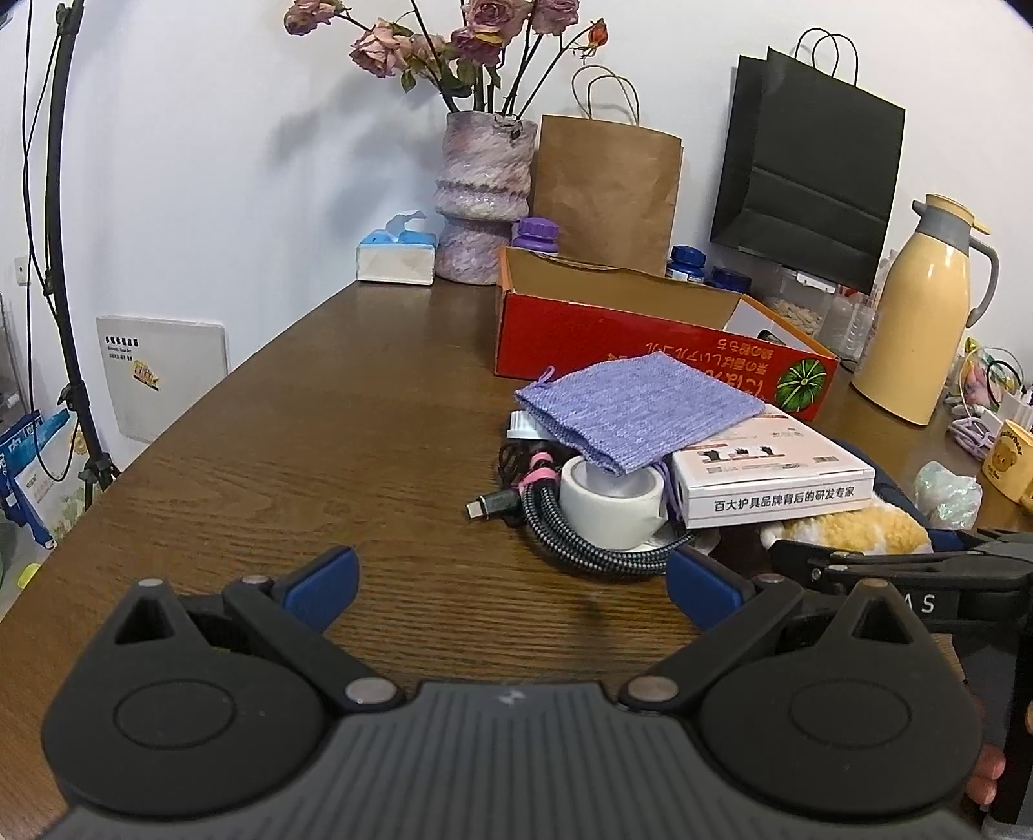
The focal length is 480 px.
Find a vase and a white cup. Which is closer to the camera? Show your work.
Vase: at (485, 194), depth ≈ 56.8 cm
White cup: at (611, 501), depth ≈ 20.8 cm
Depths: 20.8 < 56.8
Closer to the camera: white cup
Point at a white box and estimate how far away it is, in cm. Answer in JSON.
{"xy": [769, 479], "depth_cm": 18.9}
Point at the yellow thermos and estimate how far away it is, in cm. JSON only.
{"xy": [917, 311], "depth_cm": 44.1}
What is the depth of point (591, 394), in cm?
27.9
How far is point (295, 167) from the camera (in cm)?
66.0
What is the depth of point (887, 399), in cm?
49.9
